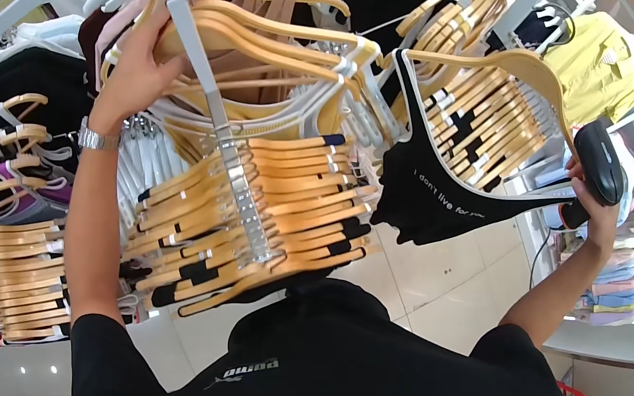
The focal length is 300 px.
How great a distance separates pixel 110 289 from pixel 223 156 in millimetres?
224

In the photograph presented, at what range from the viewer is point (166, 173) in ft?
2.20

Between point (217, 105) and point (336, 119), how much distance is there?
0.874ft

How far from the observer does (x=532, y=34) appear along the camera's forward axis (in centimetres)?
100.8

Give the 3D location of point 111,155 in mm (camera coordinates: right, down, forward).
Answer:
(-227, -46, 267)

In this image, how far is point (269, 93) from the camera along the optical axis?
0.54 metres

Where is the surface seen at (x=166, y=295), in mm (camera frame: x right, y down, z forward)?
(-220, 148, 380)

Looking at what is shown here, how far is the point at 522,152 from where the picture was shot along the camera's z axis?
1.490 ft

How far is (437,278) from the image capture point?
1446 millimetres

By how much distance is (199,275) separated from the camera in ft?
1.26

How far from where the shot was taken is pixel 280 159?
1.395ft

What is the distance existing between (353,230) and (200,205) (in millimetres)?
245

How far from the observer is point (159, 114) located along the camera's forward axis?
1.400 ft

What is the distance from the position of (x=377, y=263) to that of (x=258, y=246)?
1.25 meters

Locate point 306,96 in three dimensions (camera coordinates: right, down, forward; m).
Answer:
(-0.014, -0.147, 0.412)

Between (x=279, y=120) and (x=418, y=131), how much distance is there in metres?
0.23

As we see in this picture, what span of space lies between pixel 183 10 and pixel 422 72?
513 mm

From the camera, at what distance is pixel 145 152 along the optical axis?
24.82 inches
